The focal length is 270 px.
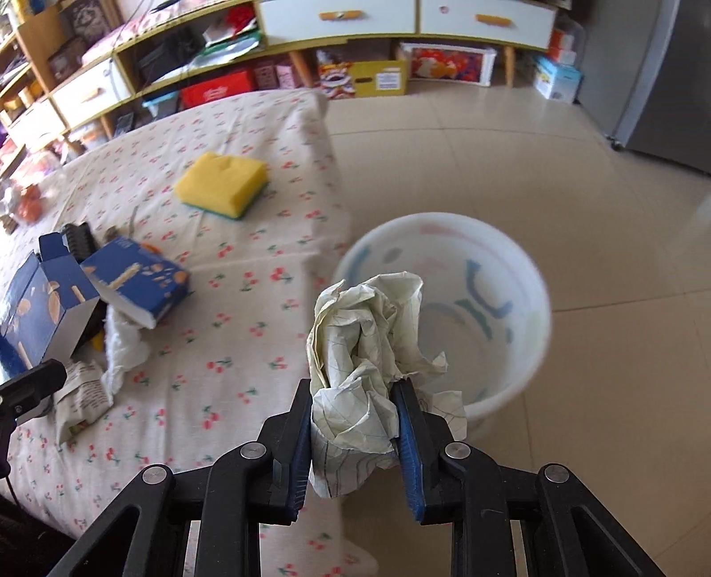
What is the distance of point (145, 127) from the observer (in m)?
0.418

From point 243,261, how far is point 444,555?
1.767 feet

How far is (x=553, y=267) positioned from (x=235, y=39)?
3.610 ft

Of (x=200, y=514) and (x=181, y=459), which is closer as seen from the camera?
(x=200, y=514)

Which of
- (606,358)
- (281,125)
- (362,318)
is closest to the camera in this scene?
(362,318)

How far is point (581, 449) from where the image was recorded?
17.01 inches

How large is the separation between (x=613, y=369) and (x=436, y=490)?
0.669m

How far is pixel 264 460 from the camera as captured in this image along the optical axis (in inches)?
2.82

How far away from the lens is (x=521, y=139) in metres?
0.795

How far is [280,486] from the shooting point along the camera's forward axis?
0.067 metres

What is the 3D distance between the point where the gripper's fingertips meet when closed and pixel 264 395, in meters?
0.113

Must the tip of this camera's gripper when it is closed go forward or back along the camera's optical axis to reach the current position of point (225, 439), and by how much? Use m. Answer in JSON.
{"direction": "forward", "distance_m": 0.069}

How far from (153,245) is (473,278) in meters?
0.348

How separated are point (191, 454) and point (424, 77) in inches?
48.89

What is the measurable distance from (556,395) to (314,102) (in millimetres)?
628

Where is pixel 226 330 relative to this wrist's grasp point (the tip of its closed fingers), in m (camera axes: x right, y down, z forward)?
(-0.103, -0.010, 0.109)

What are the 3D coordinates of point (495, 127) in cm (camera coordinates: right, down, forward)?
(43.2, -52.2, 82.0)

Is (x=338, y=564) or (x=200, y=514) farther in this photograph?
(x=338, y=564)

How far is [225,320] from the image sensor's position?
0.796 feet

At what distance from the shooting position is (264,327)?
0.240 metres

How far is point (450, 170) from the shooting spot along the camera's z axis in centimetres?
73.5

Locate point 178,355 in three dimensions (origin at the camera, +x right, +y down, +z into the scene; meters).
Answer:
(-0.144, 0.048, 0.229)

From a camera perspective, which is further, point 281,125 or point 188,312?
point 281,125

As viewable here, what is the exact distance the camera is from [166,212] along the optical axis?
1.004 ft

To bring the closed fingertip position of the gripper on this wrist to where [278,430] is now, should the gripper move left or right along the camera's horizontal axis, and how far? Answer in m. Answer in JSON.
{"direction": "left", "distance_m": 0.024}

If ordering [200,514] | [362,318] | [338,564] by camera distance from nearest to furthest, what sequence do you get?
[200,514]
[362,318]
[338,564]

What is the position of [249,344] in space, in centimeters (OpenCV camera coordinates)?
(-8.1, 3.7, 23.4)
